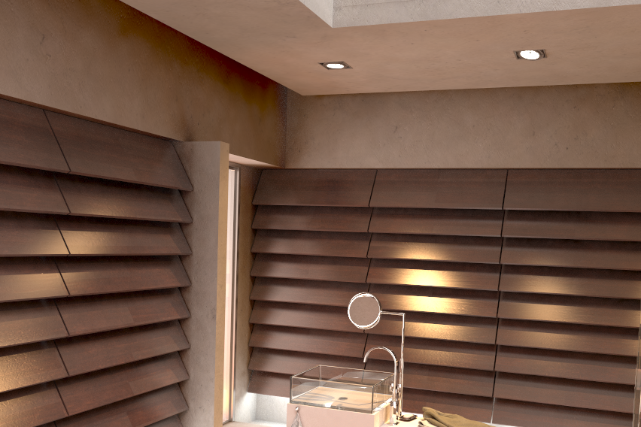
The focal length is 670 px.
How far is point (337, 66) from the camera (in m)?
3.998
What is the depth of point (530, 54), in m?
3.604
